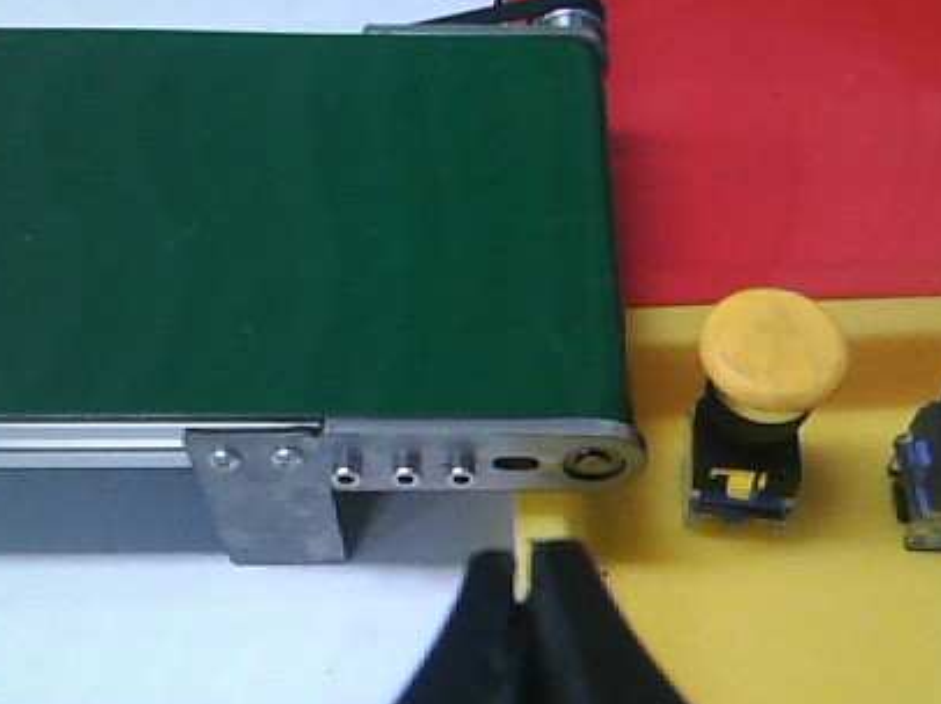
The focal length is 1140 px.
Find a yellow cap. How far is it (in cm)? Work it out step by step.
Location: (775, 357)
Edge pixels: (735, 295), (810, 406)
Apparent span = sqrt((810 - 735)^2 + (406 - 295)^2) = 134 px
Real span: about 3.6 cm
Depth = focal length * real span / apparent span = 1140 * 3.6 / 134 = 30.6 cm
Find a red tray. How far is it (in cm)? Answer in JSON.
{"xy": [914, 72], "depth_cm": 46.9}
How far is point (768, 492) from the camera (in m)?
0.313
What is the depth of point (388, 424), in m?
0.280
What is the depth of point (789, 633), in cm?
32.0
